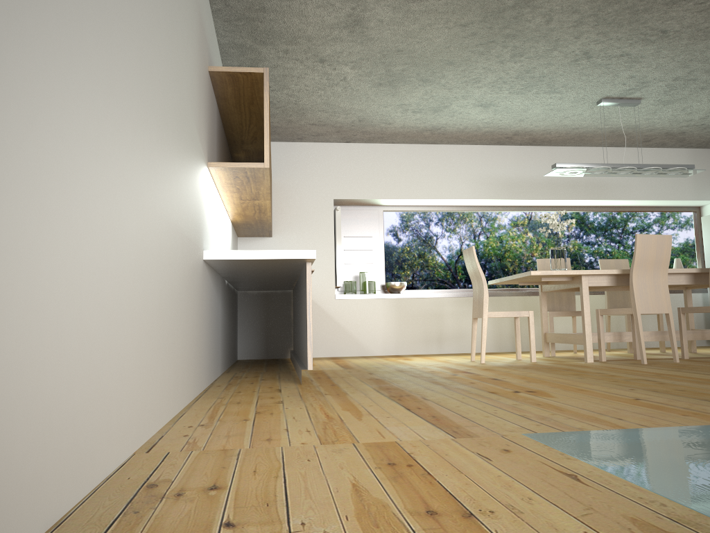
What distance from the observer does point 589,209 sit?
7.87 metres

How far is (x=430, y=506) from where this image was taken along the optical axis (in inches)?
47.6

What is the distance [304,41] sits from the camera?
15.0 ft

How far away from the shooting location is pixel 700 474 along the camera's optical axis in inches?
55.3

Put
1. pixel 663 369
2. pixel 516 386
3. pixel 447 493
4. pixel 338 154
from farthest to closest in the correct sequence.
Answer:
pixel 338 154 > pixel 663 369 > pixel 516 386 > pixel 447 493

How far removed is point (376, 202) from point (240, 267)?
3.49 m

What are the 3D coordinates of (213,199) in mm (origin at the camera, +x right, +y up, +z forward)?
(-958, 327, 4151)

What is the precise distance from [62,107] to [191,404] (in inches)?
78.2

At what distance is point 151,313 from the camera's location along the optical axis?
2.06 meters

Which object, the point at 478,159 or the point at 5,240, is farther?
the point at 478,159

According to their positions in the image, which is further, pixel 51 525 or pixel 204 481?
pixel 204 481

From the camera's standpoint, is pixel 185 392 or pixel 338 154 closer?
pixel 185 392

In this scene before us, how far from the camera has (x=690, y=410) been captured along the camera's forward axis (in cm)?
237

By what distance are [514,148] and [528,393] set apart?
488 centimetres

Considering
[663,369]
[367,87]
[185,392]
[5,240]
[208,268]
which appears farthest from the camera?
[367,87]

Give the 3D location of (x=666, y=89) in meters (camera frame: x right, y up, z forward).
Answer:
(2.88, 1.47, 5.69)

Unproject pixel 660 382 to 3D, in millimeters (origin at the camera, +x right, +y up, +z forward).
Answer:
(1687, -743, 3395)

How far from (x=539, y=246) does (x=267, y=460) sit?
6.63 m

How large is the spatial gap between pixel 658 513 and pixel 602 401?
164cm

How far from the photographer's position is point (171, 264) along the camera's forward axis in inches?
97.3

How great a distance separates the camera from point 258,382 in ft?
13.1

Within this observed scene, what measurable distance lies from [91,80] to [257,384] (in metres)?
2.69

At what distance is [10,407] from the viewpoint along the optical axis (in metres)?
0.97
